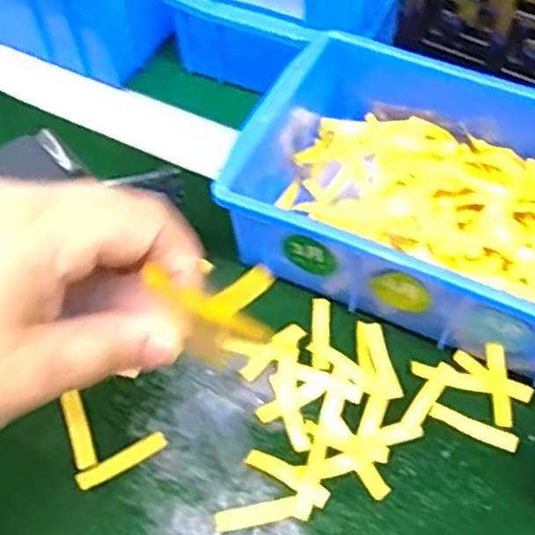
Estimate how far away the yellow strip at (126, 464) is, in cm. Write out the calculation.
Edge pixels: (77, 485), (165, 437)
Physical span: about 4.4 cm
Span in pixels = sqrt((165 - 77)^2 + (485 - 437)^2) = 100 px
Focal length: about 690 px
Depth = focal length * physical span / span in pixels = 690 * 4.4 / 100 = 30.4 cm
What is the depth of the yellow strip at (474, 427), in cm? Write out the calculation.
Edge pixels: (430, 410), (517, 446)
Physical span: about 4.3 cm
Span in pixels = sqrt((517 - 430)^2 + (446 - 410)^2) = 94 px
Depth = focal length * physical span / span in pixels = 690 * 4.3 / 94 = 31.6 cm
